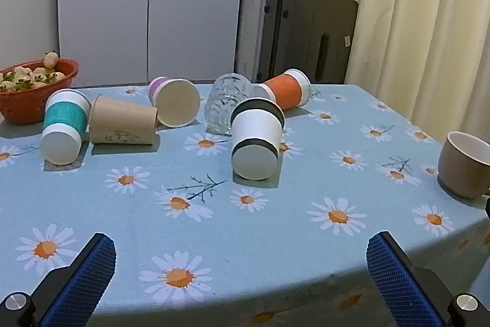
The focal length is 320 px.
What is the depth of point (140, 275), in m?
0.242
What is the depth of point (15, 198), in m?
0.293
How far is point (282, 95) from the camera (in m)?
0.530
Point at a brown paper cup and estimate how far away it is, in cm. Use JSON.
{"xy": [118, 121], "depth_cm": 38.6}
